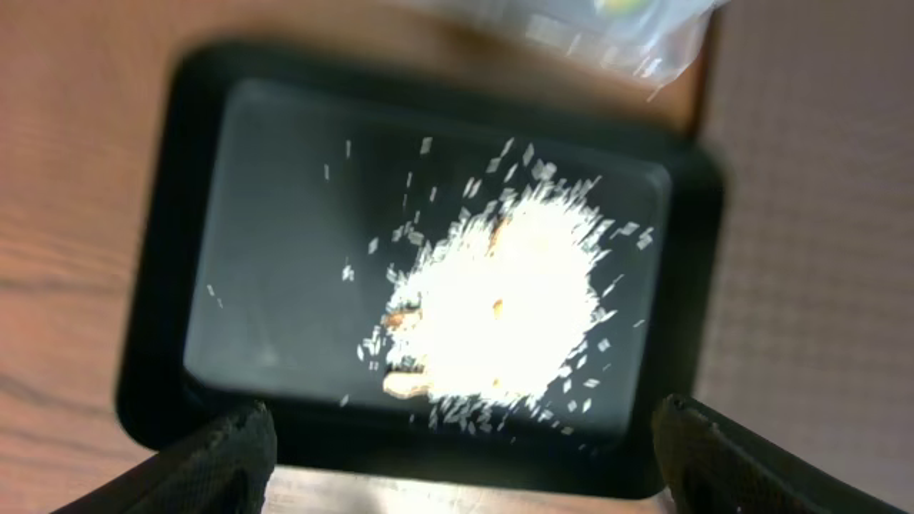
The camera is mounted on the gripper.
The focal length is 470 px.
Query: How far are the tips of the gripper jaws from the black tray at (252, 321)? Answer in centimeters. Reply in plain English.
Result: Straight-line range from the fingertips to the black tray: 18.1 centimeters.
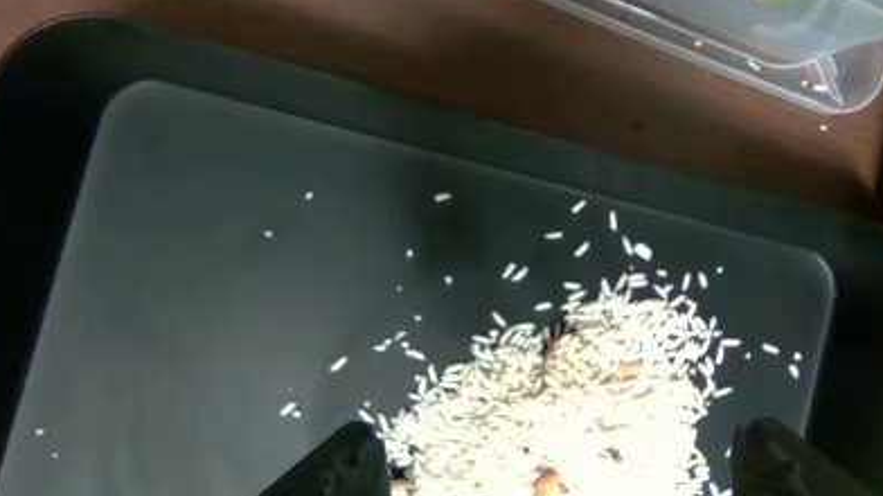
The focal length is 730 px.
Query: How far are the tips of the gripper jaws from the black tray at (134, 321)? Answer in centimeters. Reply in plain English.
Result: Straight-line range from the fingertips to the black tray: 17.4 centimeters.
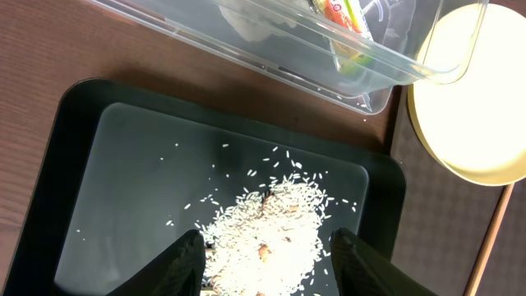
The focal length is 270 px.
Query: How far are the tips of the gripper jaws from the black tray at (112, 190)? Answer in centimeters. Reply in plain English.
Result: Straight-line range from the fingertips to the black tray: 17.3 centimeters.
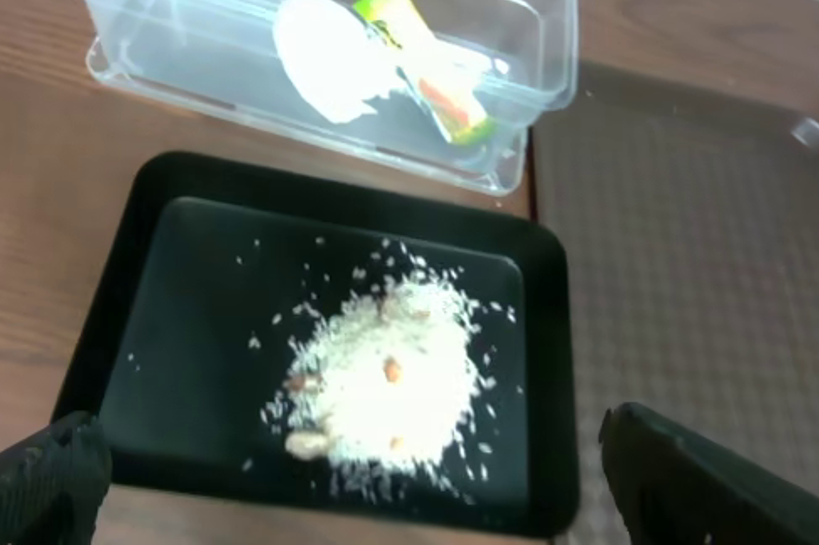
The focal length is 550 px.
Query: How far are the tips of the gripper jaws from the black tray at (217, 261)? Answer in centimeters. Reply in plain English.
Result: Straight-line range from the fingertips to the black tray at (217, 261): 26.5 centimeters.
